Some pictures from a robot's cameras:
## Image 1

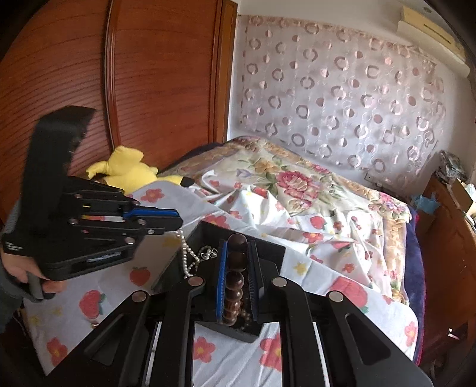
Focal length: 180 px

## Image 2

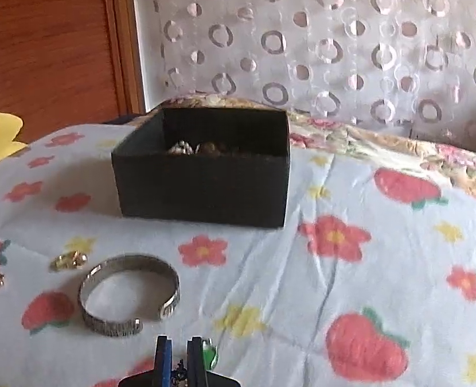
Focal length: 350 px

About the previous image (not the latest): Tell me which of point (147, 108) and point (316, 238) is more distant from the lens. Point (147, 108).
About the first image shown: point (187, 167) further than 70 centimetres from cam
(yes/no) Yes.
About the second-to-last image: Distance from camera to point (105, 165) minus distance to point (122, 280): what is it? Around 31.7 centimetres.
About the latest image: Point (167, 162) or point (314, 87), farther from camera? Point (314, 87).
